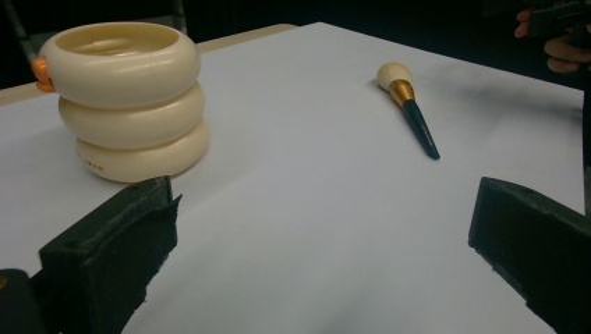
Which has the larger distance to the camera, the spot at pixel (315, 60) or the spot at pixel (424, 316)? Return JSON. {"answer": "spot at pixel (315, 60)"}
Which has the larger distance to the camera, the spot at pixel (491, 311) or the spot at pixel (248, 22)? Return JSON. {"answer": "spot at pixel (248, 22)"}
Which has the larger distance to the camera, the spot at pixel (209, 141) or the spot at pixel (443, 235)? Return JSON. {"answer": "spot at pixel (209, 141)"}
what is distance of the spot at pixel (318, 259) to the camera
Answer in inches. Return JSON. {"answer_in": 7.7}
